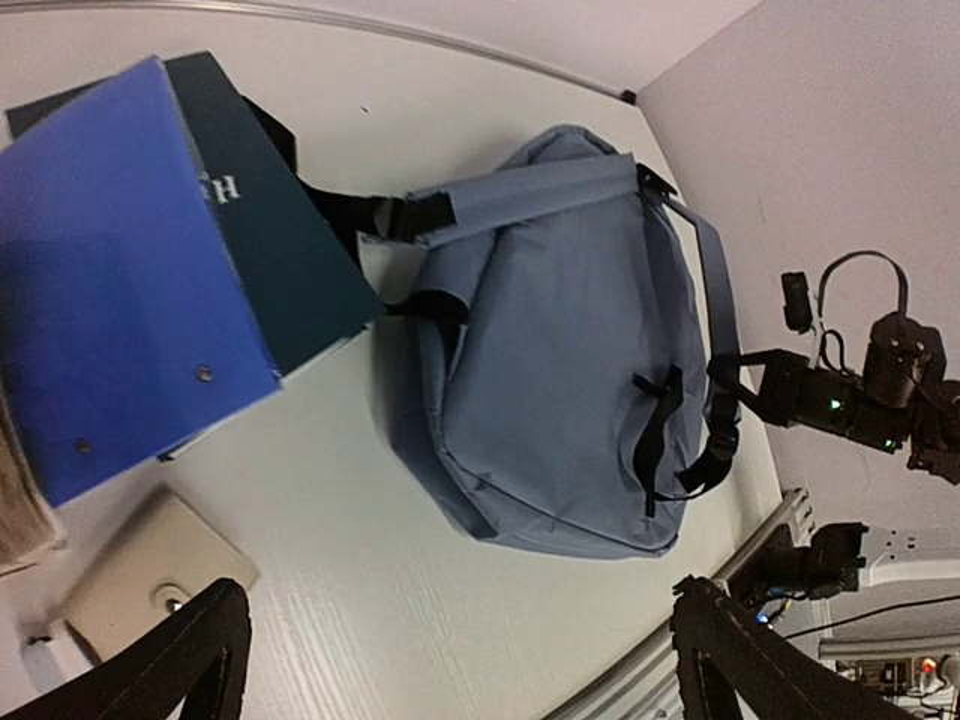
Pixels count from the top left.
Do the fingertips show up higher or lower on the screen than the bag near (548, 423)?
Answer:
The fingertips are lower in the photo.
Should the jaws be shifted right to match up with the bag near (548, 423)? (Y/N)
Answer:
Y
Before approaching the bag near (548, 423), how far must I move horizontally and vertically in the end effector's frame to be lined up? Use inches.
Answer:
Move 2.5 in to the right and 5.5 in down.
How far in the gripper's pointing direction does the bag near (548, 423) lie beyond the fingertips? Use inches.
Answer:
The bag near (548, 423) is 10.9 in ahead.
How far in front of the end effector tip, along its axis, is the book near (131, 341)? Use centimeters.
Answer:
Approximately 14.5 cm.
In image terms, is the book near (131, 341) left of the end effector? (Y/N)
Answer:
Y
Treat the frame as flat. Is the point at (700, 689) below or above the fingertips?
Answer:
In the frame, the point at (700, 689) is below the fingertips.
